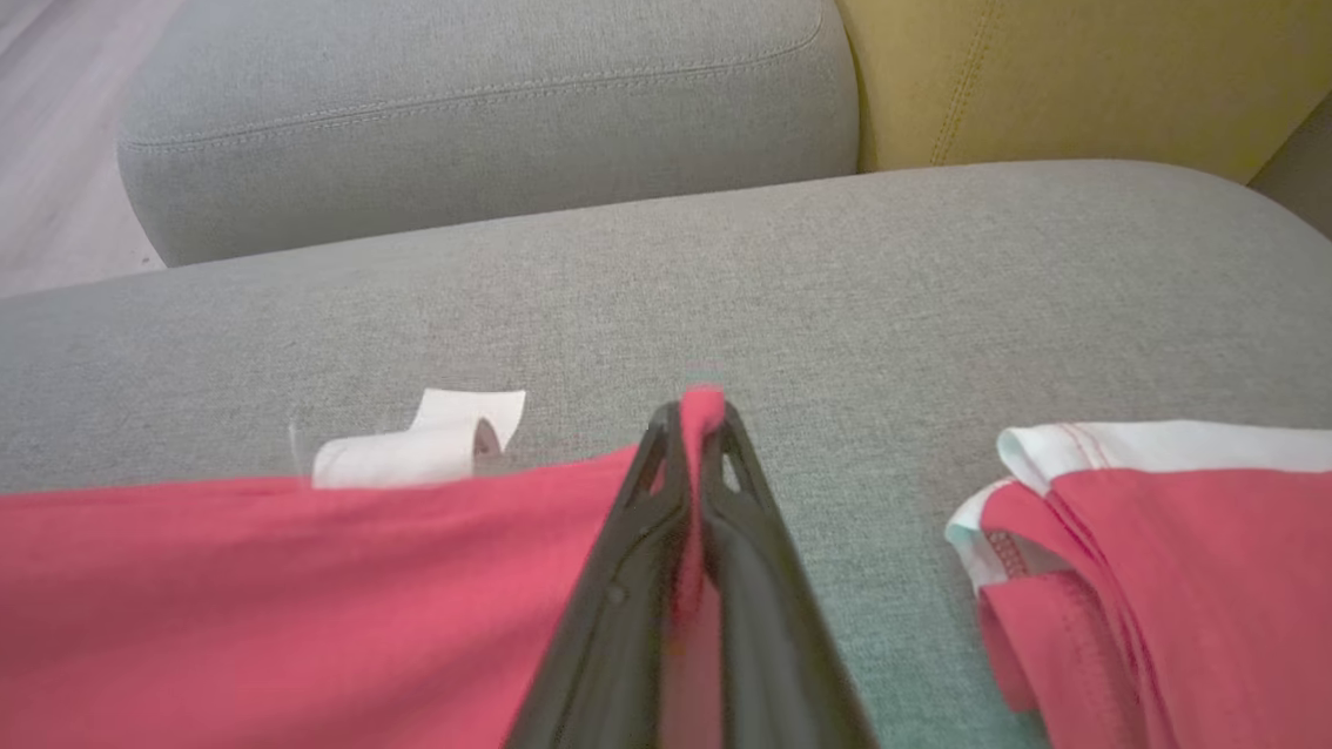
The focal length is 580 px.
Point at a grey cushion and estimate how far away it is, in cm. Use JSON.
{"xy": [428, 66], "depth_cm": 37.6}
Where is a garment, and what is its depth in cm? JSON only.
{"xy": [1199, 559], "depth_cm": 11.1}
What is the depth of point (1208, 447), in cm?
13.6
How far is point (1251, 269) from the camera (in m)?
0.23
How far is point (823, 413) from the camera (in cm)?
18.6
